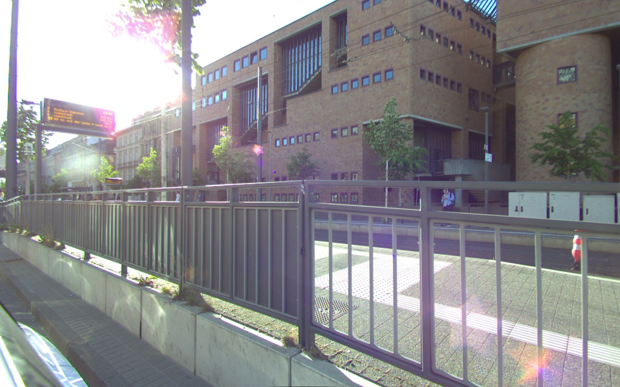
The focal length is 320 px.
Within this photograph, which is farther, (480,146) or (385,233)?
(480,146)

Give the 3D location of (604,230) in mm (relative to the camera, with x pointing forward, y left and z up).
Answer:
(10286, -9576, -1191)

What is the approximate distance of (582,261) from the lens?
6.95 metres

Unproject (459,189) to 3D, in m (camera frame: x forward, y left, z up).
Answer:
(29.75, -14.23, 0.26)

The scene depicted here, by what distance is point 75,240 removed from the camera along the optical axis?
5.07m

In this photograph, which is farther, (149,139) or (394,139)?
(149,139)

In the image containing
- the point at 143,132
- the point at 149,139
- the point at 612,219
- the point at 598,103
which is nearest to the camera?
the point at 612,219

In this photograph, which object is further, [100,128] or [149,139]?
[149,139]

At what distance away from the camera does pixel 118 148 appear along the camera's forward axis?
72.8 m

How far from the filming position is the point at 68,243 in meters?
5.21

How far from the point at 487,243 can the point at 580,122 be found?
780 inches

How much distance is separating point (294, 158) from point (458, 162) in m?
15.0

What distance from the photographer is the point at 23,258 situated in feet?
23.5

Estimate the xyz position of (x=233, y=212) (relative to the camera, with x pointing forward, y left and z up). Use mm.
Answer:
(23151, 5170, -1409)

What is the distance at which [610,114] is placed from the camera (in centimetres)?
2277

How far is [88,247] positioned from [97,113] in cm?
582

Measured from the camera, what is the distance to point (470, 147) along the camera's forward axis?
3551cm

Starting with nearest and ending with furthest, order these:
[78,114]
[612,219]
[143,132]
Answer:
[78,114] < [612,219] < [143,132]

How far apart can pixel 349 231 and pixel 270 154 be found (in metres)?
23.2

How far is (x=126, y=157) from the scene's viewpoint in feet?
227

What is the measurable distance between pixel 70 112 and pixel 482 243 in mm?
12239

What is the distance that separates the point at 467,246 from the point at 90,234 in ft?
30.6

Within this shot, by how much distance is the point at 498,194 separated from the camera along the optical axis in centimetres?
3261
